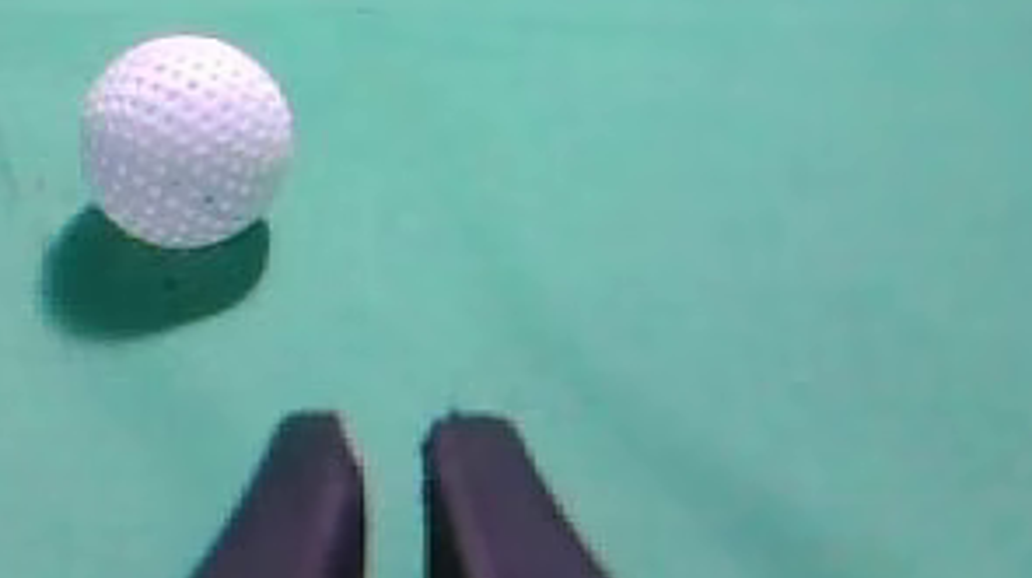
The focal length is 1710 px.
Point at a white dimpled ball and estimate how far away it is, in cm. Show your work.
Location: (183, 141)
Edge pixels: (78, 145), (292, 145)
Span in the image = 292 - 78 = 214 px
True span ~ 4.0 cm
Distance from the camera = focal length * true span / span in the image = 1710 * 4.0 / 214 = 32.0 cm
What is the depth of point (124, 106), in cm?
31.5
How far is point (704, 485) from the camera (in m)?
0.288
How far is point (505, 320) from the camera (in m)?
0.318
